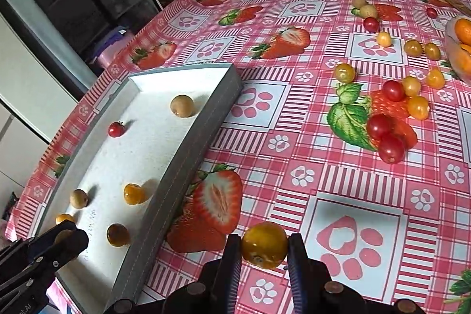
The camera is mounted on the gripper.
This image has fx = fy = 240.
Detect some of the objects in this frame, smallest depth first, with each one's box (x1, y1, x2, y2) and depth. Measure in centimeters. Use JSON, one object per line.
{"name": "red cherry tomato", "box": [378, 133, 406, 164], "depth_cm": 16.5}
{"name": "red cherry tomato", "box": [366, 114, 393, 141], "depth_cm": 17.7}
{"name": "red cherry tomato", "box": [382, 81, 406, 102], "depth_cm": 19.1}
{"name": "red cherry tomato", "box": [363, 17, 380, 33], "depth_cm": 25.2}

